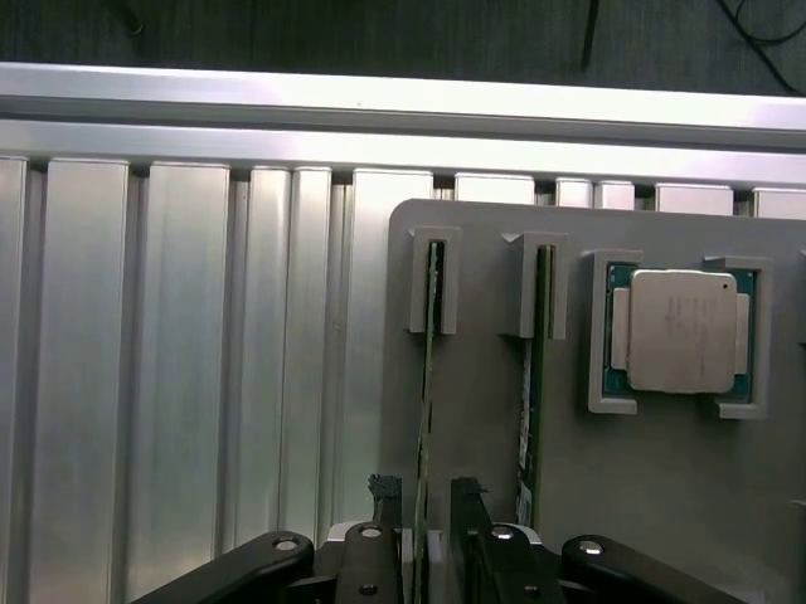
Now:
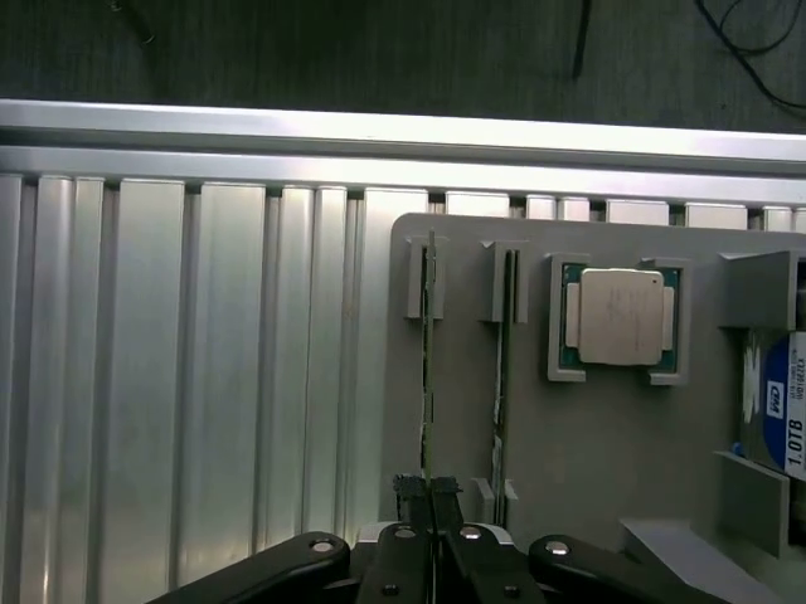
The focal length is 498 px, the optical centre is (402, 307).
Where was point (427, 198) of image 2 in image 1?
[432, 181]
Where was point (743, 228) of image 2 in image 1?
out of view
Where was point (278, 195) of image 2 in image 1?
[247, 178]
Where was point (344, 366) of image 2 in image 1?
[329, 392]
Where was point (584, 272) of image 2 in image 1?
[636, 274]
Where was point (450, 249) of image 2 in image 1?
[464, 244]
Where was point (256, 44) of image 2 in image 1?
[249, 34]
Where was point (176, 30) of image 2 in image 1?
[166, 19]
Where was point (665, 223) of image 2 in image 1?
[730, 213]
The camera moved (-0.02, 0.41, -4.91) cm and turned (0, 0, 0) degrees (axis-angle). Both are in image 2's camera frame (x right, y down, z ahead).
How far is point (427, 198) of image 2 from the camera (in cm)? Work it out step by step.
Same point in image 1: (432, 181)
Lens distortion: small
Corrected for the turn = (432, 181) rotated by (0, 0, 0) degrees = (432, 181)
Shift in y = 181 - 198 = -17 px
Pixels from centre = 181 - 307 = -126 px
Depth = (focal length * move down - pixels from centre * move ahead) / shift = (498 * 0.41 - (-126) * (-4.91)) / (-17) = (204.18 - 618.66) / (-17) = -414.48 / (-17) = 24.4 cm
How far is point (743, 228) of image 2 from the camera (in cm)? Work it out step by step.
Same point in image 1: out of view, so can't triangulate
Depth ~ 24.5 cm
